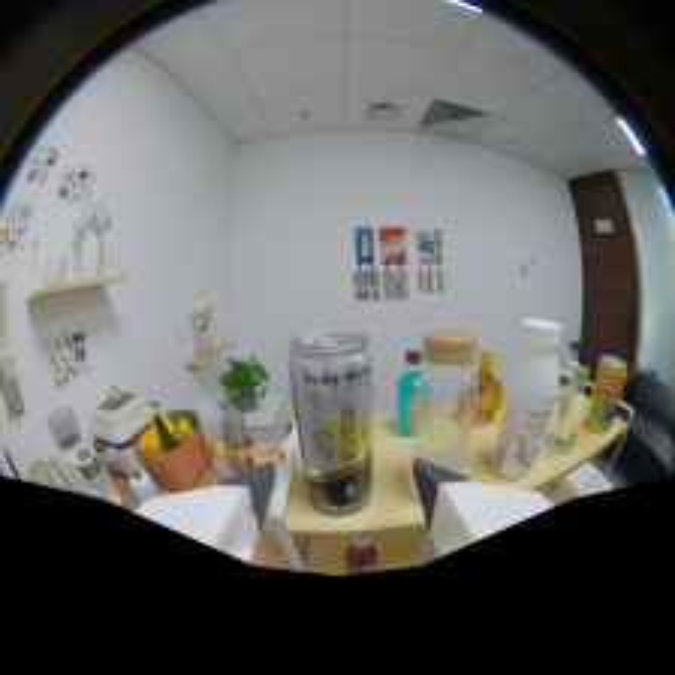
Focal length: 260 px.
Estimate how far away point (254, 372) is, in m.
1.373
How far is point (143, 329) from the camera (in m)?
0.881
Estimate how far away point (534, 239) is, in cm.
182.1
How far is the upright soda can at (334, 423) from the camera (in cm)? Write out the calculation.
True span ≈ 4.9 cm
Opposite edges: (296, 423), (372, 423)
Span in the image = 372 − 296 = 76 px
Depth = focal length × true span ÷ span in the image = 260 × 4.9 ÷ 76 = 16.8 cm
